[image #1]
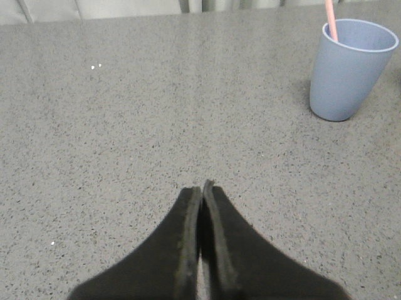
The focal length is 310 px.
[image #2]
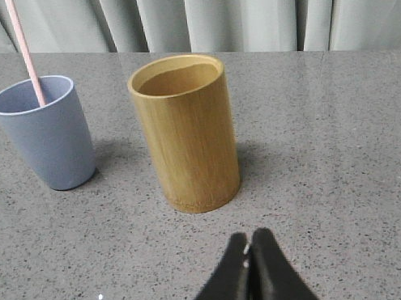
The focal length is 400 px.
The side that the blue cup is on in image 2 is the left.
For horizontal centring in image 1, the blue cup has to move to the left.
